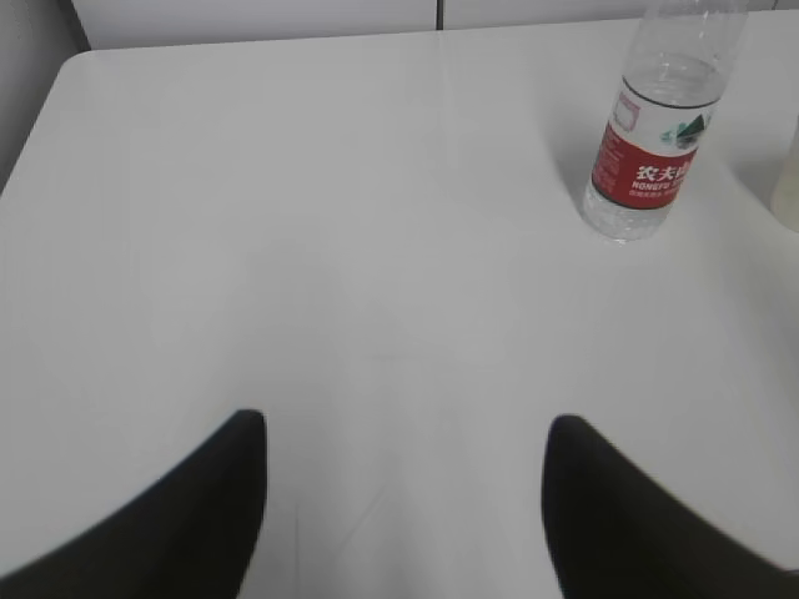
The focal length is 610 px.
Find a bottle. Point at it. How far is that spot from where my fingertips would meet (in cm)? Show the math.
Where the fingertips would meet: at (411, 440), depth ≈ 12.0 cm
Bottle: at (649, 149), depth ≈ 39.8 cm
Forward = object depth - fingertip depth = 39.8 - 12.0 = 27.8 cm
Right of the fingertips ≈ 15.9 cm
Down from the fingertips ≈ -11.5 cm
Straight-line distance = √(forward² + right² + down²) = √(27.8² + 15.9² + (-11.5)²) = 34.0 cm
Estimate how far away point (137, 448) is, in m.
0.363
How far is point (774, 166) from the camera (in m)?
0.517
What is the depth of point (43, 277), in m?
0.449
